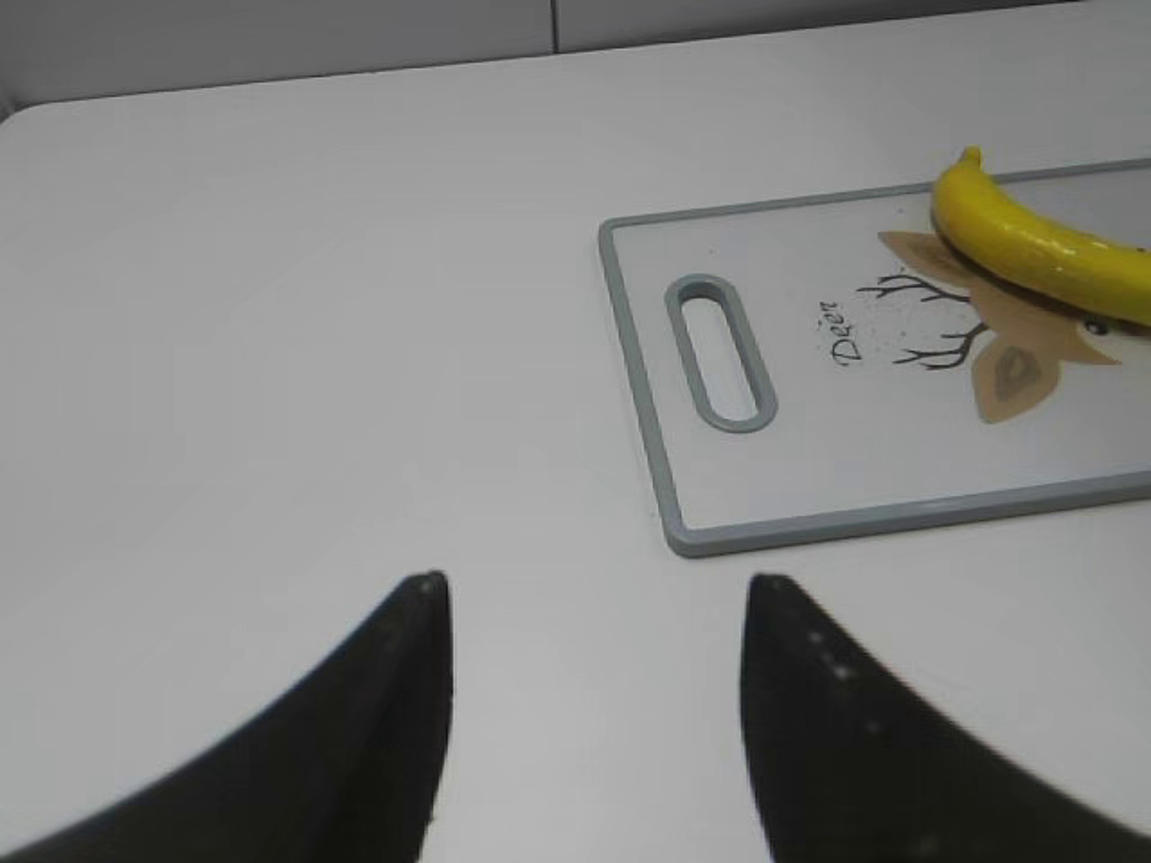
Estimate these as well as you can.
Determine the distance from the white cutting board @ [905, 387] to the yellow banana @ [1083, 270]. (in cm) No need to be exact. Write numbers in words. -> eleven centimetres
